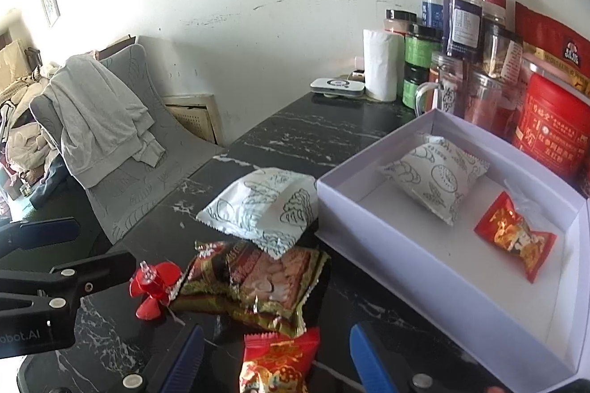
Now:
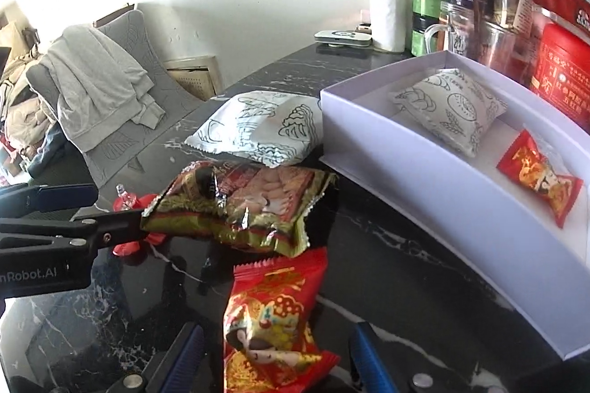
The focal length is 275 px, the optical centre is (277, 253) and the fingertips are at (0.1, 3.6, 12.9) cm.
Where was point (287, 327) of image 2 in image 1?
[289, 389]
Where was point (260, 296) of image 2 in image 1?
[268, 365]
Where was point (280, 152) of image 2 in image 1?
[282, 242]
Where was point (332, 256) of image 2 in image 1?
[323, 326]
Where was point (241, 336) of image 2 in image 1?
out of view
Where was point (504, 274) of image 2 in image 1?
[469, 334]
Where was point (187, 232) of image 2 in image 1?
[206, 310]
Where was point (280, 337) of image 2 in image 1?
out of view
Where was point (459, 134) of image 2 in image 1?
[440, 205]
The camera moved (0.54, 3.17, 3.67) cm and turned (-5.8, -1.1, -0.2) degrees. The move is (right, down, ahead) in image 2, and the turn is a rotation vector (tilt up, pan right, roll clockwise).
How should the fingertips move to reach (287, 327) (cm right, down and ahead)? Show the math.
Match in image 1: (289, 389)
Lens distortion: too large to triangulate
Depth by eye ~ 11.3 cm
Right of the camera = (x - centre x) * depth / focal length = (287 - 277) * 11.3 / 275 = 0.4 cm
Down from the camera = (y - centre y) * depth / focal length = (327 - 253) * 11.3 / 275 = 3.0 cm
From the fingertips = (right, down, depth) - fingertips = (0.4, 3.0, 11.3) - (0.1, 3.6, 12.9) = (0.3, -0.6, -1.6) cm
Would closing now pinch that exact spot? yes
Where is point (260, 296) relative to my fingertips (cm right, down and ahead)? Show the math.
Match in image 1: (268, 365)
Lens distortion: too large to triangulate
Depth by eye ~ 12.4 cm
Right of the camera = (x - centre x) * depth / focal length = (260 - 277) * 12.4 / 275 = -0.8 cm
Down from the camera = (y - centre y) * depth / focal length = (296 - 253) * 12.4 / 275 = 1.9 cm
From the fingertips = (right, down, depth) - fingertips = (-0.8, 1.9, 12.4) - (0.1, 3.6, 12.9) = (-0.9, -1.7, -0.5) cm
Would closing now pinch that exact spot? maybe
